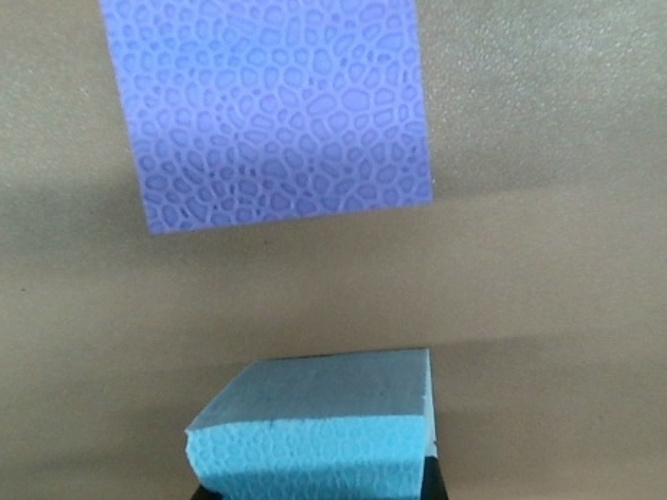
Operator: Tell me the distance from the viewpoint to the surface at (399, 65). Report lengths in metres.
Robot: 0.153m.
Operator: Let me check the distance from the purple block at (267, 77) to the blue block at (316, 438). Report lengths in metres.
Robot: 0.095m.
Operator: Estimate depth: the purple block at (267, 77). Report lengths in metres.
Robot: 0.155m.
